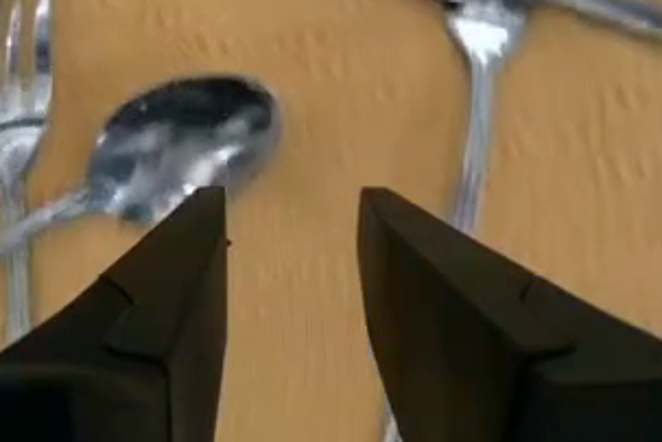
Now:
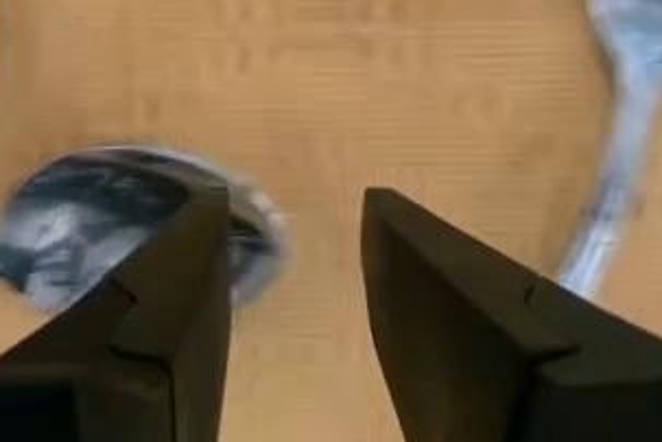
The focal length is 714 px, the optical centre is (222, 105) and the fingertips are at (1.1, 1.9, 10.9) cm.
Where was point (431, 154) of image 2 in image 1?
[357, 128]
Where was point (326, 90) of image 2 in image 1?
[281, 92]
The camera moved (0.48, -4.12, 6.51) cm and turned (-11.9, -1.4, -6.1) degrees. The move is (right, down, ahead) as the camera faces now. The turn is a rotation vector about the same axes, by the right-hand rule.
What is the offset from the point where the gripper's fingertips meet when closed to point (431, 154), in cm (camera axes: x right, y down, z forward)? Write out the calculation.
Same point in image 1: (357, 128)
Lens distortion: small
With the camera's turn undone = (357, 128) rotated by (11.9, 1.4, 6.1) degrees = (382, -6)
Disparity in y = -6 - 154 = -160 px
Pixels from centre = -6 - 105 = -111 px
Depth = (focal length * move down - pixels from centre * move ahead) / disparity = (714 * (-4.12) - (-111) * 6.51) / (-160) = (-2941.68 - (-722.61)) / (-160) = -2219.07 / (-160) = 13.9 cm
Right of the camera = (x - centre x) * depth / focal length = (431 - 222) * 13.9 / 714 = 4.1 cm
Down from the camera = (y - centre y) * depth / focal length = (154 - 105) * 13.9 / 714 = 1.0 cm
From the fingertips = (right, down, depth) - fingertips = (4.1, 1.0, 13.9) - (1.1, 1.9, 10.9) = (3.0, -0.9, 3.0) cm
Between the fingers? no
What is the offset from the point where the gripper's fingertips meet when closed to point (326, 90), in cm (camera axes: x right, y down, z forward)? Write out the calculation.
Same point in image 1: (281, 92)
Lens distortion: small
With the camera's turn undone = (281, 92) rotated by (11.9, 1.4, 6.1) degrees = (309, -51)
Disparity in y = -51 - 90 = -141 px
Pixels from centre = -51 - 105 = -156 px
Depth = (focal length * move down - pixels from centre * move ahead) / disparity = (714 * (-4.12) - (-156) * 6.51) / (-141) = (-2941.68 - (-1015.56)) / (-141) = -1926.12 / (-141) = 13.7 cm
Right of the camera = (x - centre x) * depth / focal length = (326 - 222) * 13.7 / 714 = 2.0 cm
Down from the camera = (y - centre y) * depth / focal length = (90 - 105) * 13.7 / 714 = -0.3 cm
From the fingertips = (right, down, depth) - fingertips = (2.0, -0.3, 13.7) - (1.1, 1.9, 10.9) = (0.9, -2.2, 2.8) cm
Between the fingers? no
